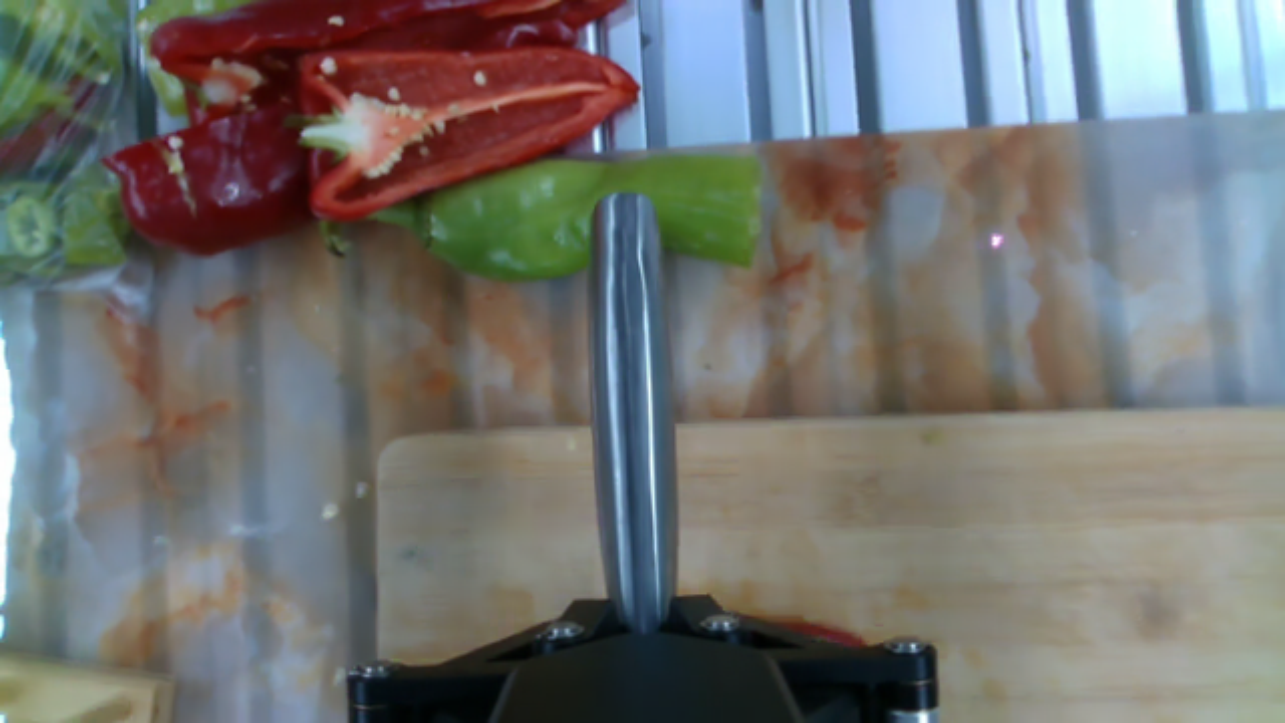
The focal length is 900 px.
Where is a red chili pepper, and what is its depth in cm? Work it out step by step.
Position in the image: (448, 117)
Opposite edges: (304, 138), (600, 121)
Size in the image = √((600 − 304)² + (138 − 121)²) = 296 px
True size ≈ 10.6 cm
Distance = focal length × true size ÷ size in the image = 900 × 10.6 ÷ 296 = 32.2 cm
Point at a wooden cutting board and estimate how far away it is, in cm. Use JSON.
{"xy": [1059, 541], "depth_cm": 31.2}
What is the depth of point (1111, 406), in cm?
33.0
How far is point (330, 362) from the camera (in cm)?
34.9
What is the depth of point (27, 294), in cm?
35.9
